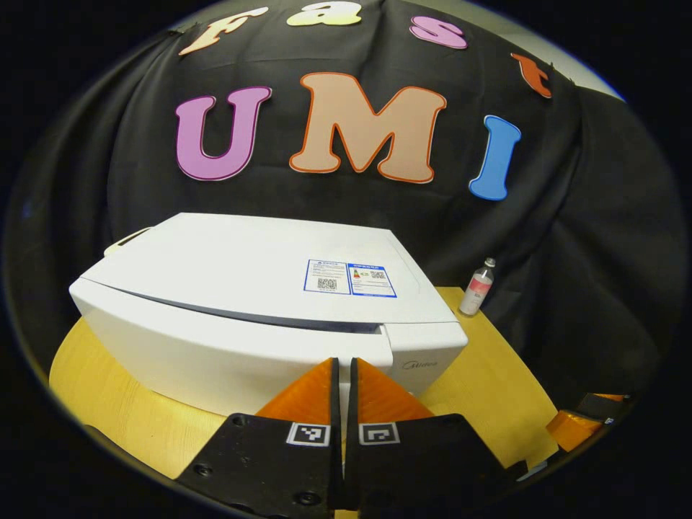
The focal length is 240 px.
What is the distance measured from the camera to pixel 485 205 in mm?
543

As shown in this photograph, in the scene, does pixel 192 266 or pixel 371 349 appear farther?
pixel 192 266

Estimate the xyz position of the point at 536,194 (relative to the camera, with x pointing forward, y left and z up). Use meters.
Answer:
(0.487, -0.572, 0.227)

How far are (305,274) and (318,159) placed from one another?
0.390 m

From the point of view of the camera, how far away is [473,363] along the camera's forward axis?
0.380 m

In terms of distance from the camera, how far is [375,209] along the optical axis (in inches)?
21.73

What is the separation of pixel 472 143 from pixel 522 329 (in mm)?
783

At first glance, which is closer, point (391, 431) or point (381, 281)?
point (391, 431)

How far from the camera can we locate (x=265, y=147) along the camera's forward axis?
46.8 centimetres

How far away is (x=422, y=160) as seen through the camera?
1.592 feet

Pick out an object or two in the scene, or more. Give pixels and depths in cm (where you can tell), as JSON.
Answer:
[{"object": "white microwave oven", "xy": [259, 267], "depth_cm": 21.2}, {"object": "bottle", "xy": [477, 287], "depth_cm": 49.5}, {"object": "wooden table", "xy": [122, 411]}]

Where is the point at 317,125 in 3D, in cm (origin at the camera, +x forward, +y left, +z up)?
(43.7, 6.4, 34.6)

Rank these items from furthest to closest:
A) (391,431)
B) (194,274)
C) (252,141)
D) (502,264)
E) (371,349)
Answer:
1. (502,264)
2. (252,141)
3. (194,274)
4. (371,349)
5. (391,431)

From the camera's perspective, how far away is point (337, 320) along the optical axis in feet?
0.526

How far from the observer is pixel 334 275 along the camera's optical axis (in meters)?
0.218

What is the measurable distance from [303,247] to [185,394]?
254 mm

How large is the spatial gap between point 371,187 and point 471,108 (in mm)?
386

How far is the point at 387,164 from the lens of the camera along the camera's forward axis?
0.491m
